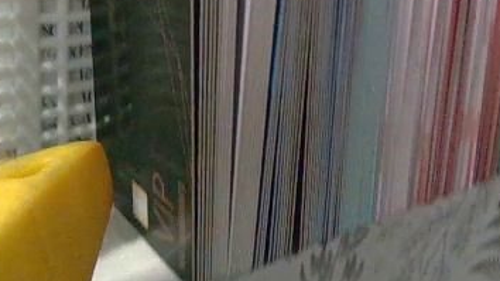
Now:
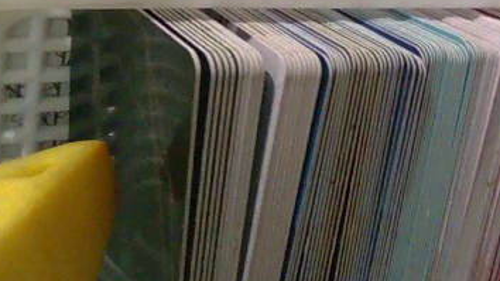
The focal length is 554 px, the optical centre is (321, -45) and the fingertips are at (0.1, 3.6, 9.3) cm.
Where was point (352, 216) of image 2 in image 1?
[313, 88]
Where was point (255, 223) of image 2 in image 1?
[241, 88]
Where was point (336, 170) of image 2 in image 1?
[298, 50]
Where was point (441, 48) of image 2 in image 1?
out of view
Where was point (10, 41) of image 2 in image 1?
out of view
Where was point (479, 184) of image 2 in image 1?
[411, 65]
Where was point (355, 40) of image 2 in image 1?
out of view
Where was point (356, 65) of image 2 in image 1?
out of view
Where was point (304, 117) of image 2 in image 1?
[269, 9]
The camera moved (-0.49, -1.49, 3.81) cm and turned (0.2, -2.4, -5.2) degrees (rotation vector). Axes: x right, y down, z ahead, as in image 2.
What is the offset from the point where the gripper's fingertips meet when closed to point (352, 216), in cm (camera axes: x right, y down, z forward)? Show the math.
Same point in image 1: (313, 88)
Lens distortion: small
With the camera's turn undone = (313, 88) rotated by (-0.2, 2.4, 5.2) degrees = (324, 90)
Parallax in y = 90 − 216 = -126 px
Pixels from centre = 90 − (-45) = 135 px
Depth = (focal length × move down − pixels from centre × move ahead) / parallax = (554 × (-1.49) − 135 × 3.81) / (-126) = (-825.46 − 514.35) / (-126) = -1339.81 / (-126) = 10.6 cm
Right of the camera = (x − centre x) × depth / focal length = (352 − 321) × 10.6 / 554 = 0.6 cm
Down from the camera = (y − centre y) × depth / focal length = (216 − (-45)) × 10.6 / 554 = 5.0 cm
From the fingertips = (right, down, depth) − fingertips = (0.6, 5.0, 10.6) − (0.1, 3.6, 9.3) = (0.5, 1.4, 1.3) cm
Between the fingers? no
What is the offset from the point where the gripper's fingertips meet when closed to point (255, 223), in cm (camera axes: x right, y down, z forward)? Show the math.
Same point in image 1: (241, 88)
Lens distortion: small
With the camera's turn undone = (241, 88) rotated by (-0.2, 2.4, 5.2) degrees = (253, 83)
Parallax in y = 83 − 223 = -140 px
Pixels from centre = 83 − (-45) = 128 px
Depth = (focal length × move down − pixels from centre × move ahead) / parallax = (554 × (-1.49) − 128 × 3.81) / (-140) = (-825.46 − 487.68) / (-140) = -1313.14 / (-140) = 9.4 cm
Right of the camera = (x − centre x) × depth / focal length = (255 − 321) × 9.4 / 554 = -1.1 cm
Down from the camera = (y − centre y) × depth / focal length = (223 − (-45)) × 9.4 / 554 = 4.5 cm
From the fingertips = (right, down, depth) − fingertips = (-1.1, 4.5, 9.4) − (0.1, 3.6, 9.3) = (-1.2, 0.9, 0.1) cm
Between the fingers? yes
